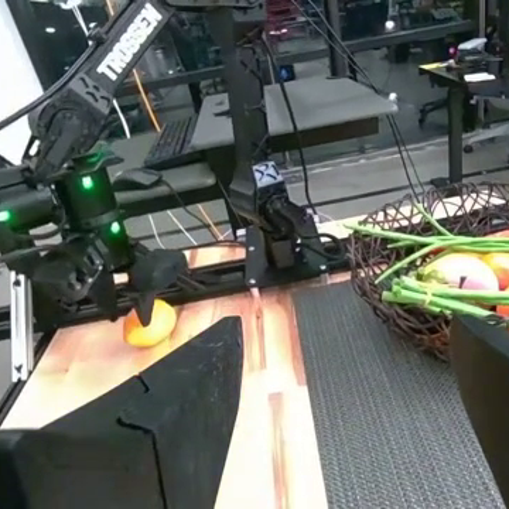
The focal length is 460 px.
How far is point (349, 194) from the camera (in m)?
3.161
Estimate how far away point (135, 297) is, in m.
0.548
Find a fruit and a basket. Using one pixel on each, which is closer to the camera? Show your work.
Fruit: at (142, 337), depth ≈ 59.6 cm
Basket: at (475, 209), depth ≈ 69.8 cm
Compare the depths: 59.6 < 69.8
Closer to the camera: fruit
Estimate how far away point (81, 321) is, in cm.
69.5
